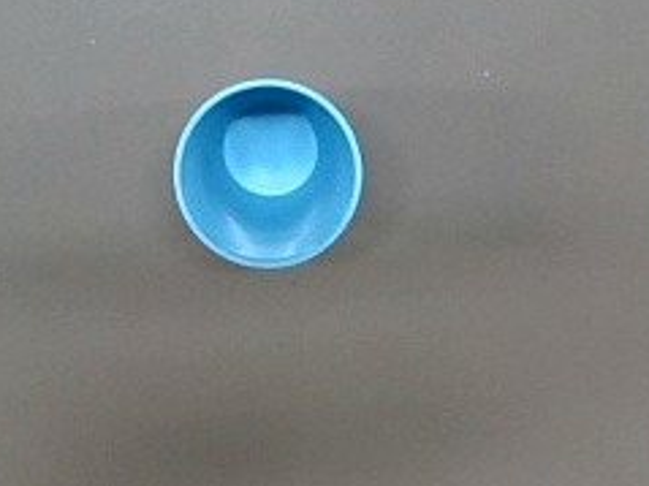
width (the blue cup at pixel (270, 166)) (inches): 3
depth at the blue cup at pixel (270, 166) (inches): 21
